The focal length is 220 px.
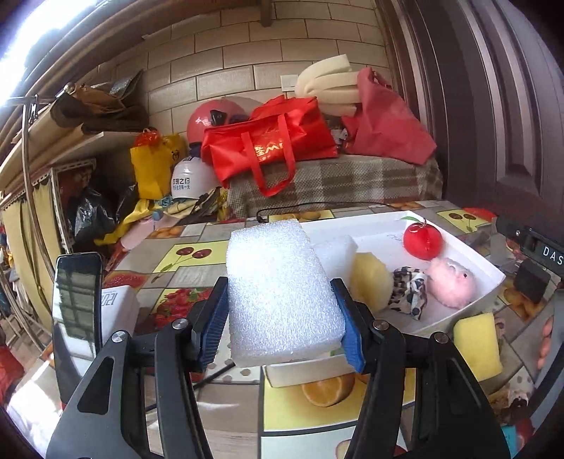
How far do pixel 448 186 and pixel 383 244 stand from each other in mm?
527

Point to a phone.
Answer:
[76,318]

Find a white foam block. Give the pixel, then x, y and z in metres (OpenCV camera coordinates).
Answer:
[282, 290], at (0.002, 0.029, 0.106)

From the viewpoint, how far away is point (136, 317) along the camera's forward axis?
22.5cm

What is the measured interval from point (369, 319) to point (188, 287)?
279 millimetres

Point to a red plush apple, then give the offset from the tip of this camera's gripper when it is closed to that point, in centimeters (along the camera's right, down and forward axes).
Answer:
[423,240], offset (21.0, -2.1, 13.6)

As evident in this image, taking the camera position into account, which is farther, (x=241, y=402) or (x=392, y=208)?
(x=392, y=208)

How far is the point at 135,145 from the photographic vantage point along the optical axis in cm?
60.5

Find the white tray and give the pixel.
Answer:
(469,254)

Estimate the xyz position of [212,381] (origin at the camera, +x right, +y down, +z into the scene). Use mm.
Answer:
(-60, 133, 153)

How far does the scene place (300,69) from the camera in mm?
776

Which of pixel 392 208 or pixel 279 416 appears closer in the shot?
pixel 279 416

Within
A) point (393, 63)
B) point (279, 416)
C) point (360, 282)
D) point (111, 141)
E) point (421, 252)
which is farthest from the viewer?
point (393, 63)

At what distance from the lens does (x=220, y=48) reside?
722 mm

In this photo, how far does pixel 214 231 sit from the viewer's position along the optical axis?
0.492m

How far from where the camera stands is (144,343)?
6.5cm

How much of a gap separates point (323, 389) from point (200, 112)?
0.828 meters

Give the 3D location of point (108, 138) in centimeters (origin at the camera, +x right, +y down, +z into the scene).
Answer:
(-59.0, -31.9, 52.7)

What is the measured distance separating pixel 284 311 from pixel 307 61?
105.0cm

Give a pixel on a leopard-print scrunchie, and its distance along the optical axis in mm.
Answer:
(411, 290), 188 mm

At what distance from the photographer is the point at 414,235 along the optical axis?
0.280m

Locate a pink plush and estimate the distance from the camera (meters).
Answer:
(453,282), 0.175 meters

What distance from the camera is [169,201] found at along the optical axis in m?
0.738
